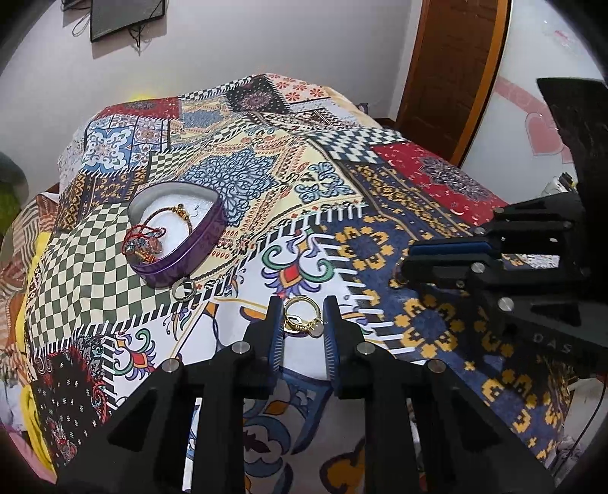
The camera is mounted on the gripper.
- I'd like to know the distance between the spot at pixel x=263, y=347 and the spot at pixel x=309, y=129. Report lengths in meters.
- Straight line: 0.373m.
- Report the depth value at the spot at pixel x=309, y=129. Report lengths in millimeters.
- 368mm from the camera.
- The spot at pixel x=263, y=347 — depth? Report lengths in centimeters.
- Looks like 8.1cm.
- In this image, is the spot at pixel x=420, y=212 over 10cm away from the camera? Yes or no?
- Yes
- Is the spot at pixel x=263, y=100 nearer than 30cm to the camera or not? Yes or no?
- No
